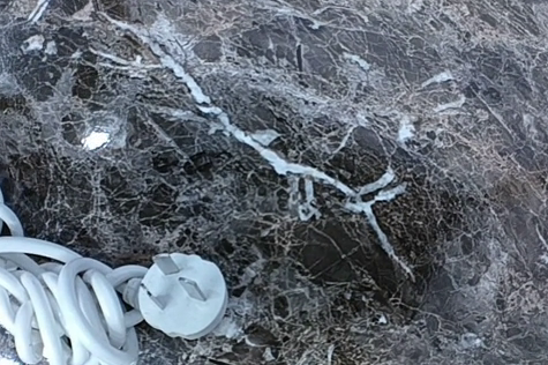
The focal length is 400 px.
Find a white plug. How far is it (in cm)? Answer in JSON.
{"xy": [181, 292], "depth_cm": 14.1}
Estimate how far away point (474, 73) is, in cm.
20.6
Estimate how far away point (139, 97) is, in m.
0.190
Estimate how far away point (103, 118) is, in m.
0.188
